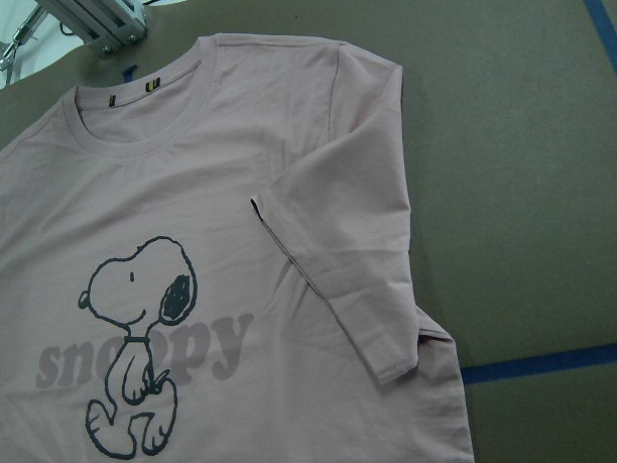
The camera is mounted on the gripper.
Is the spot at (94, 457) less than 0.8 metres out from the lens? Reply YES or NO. YES
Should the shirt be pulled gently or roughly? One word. Gently
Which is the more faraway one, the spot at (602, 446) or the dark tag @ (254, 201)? the dark tag @ (254, 201)
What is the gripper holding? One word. Nothing
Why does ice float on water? Ice floats because it is less dense than liquid water.
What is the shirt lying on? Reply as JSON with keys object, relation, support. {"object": "shirt", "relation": "on", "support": "grey-green surface"}
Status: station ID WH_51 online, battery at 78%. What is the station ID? The station ID is WH_51.
